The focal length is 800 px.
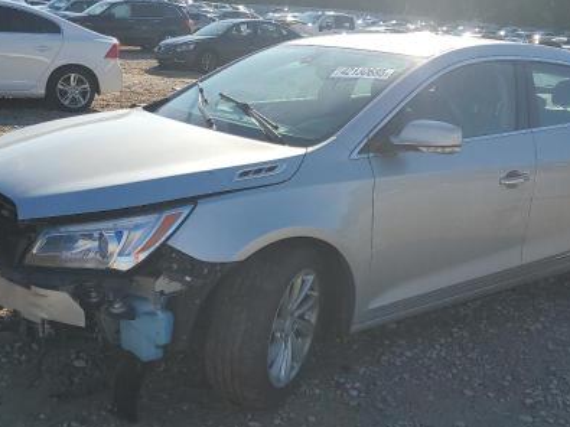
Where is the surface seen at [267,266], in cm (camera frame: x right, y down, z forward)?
(-7, 22, 330)

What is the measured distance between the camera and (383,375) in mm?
4010

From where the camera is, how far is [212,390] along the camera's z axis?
11.1ft

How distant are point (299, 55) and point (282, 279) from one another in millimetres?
1780

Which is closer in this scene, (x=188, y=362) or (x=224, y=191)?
(x=224, y=191)

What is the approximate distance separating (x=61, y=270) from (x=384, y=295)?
5.08 feet

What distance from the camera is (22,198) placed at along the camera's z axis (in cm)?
316

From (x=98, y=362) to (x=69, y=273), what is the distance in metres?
0.84

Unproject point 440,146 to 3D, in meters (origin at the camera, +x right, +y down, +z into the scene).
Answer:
(0.71, -0.31, 3.65)

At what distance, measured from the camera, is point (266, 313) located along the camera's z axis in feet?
10.7

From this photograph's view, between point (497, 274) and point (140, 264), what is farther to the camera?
point (497, 274)

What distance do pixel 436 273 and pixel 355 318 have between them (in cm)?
57

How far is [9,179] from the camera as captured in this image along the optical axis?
11.0 ft

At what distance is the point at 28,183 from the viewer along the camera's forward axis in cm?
327

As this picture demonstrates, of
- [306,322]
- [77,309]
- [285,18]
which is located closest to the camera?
[77,309]

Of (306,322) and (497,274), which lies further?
(497,274)

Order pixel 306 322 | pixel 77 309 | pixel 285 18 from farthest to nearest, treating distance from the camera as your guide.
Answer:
pixel 285 18 → pixel 306 322 → pixel 77 309

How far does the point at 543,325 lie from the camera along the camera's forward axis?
4846 millimetres

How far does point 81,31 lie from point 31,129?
26.6 ft

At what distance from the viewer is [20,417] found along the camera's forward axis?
3.35m

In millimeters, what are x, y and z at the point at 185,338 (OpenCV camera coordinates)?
(-395, 496, 3160)

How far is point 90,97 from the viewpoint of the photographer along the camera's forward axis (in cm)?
1202

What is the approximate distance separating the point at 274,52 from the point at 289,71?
0.38 meters
